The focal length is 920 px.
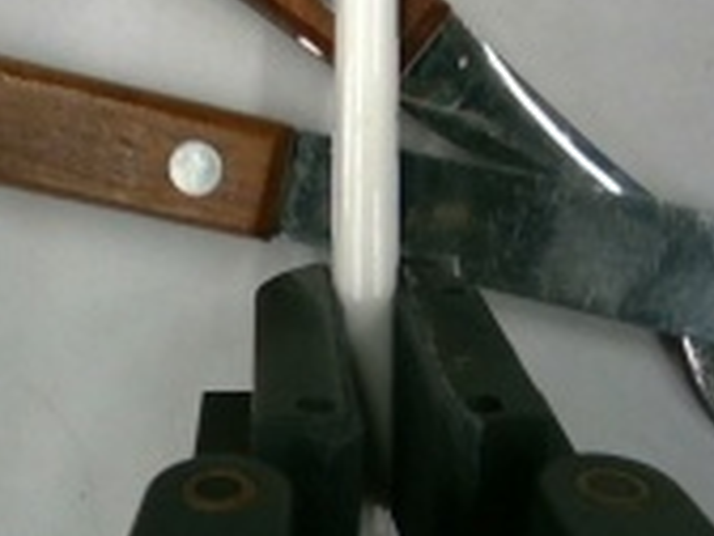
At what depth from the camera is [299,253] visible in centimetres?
11.0

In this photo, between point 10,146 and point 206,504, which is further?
point 10,146

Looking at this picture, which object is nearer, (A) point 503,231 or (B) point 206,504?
(B) point 206,504

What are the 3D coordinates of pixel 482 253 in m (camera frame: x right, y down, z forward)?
(0.014, -0.002, 0.104)

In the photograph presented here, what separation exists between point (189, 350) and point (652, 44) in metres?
0.065

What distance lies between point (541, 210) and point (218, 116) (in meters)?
0.037

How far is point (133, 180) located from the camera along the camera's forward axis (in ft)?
0.324

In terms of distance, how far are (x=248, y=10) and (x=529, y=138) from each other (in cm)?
3.6

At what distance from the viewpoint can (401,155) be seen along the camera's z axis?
0.102m

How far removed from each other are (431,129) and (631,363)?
37 millimetres

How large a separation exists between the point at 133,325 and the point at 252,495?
0.051 metres

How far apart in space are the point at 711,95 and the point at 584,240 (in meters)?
0.024

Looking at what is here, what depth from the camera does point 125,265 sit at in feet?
0.359

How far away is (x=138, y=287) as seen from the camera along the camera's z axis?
10.9cm

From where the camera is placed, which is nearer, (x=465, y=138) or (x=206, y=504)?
(x=206, y=504)

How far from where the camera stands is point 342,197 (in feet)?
0.305

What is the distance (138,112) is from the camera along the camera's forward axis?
0.098 m

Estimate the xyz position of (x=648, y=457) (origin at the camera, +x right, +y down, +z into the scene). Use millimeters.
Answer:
(34, 23, 113)

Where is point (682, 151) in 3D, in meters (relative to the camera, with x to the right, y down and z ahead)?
(0.038, -0.014, 0.111)

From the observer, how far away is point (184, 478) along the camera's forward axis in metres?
0.066

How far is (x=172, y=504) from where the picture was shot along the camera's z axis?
0.207 ft
